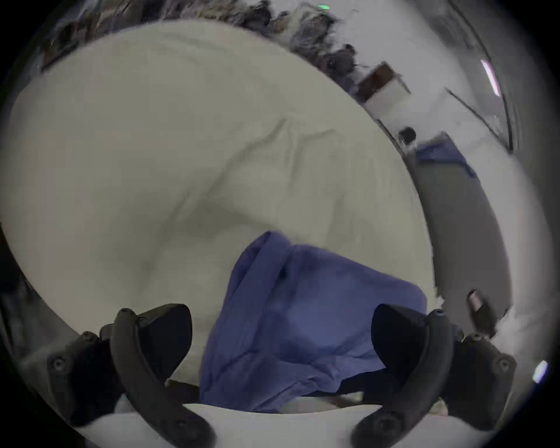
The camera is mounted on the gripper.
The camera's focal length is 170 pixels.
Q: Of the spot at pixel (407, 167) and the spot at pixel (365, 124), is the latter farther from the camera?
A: No.
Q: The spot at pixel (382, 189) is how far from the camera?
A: 40.3 cm.
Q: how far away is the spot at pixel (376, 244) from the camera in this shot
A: 28.0 cm.
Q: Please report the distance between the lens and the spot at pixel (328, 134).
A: 32.3 cm.
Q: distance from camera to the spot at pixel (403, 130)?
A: 469.8 cm.
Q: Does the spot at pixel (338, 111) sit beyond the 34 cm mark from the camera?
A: Yes.
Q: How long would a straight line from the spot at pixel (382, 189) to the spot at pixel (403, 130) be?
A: 724.3 cm.
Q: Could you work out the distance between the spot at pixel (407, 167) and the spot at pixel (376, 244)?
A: 128.8 cm.
